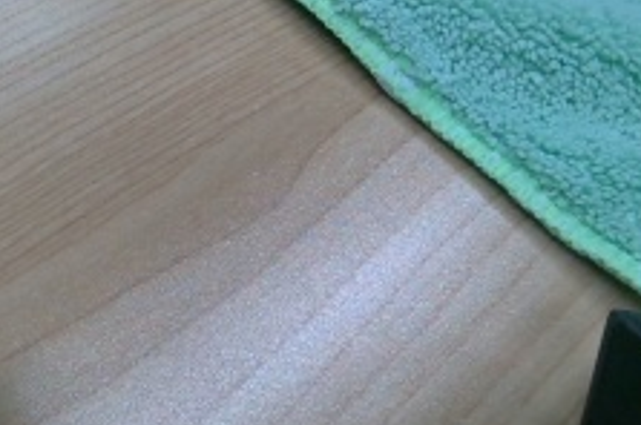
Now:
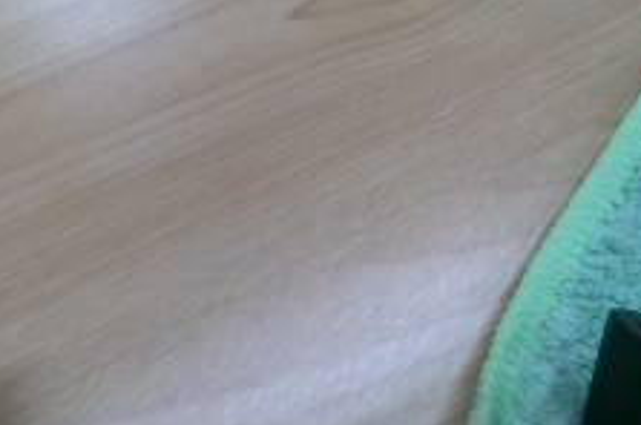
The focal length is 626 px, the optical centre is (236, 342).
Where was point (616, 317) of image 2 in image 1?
on the gripper
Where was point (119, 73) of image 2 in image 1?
out of view
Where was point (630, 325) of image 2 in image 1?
on the gripper
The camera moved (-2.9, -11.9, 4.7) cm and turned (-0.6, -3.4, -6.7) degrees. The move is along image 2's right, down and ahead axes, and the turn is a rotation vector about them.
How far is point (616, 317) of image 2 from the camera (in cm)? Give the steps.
In image 1: it moves with the camera, so can't triangulate
Estimated depth ≈ 8.0 cm
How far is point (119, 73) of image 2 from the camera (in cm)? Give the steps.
In image 1: out of view, so can't triangulate
Estimated depth ≈ 12.4 cm
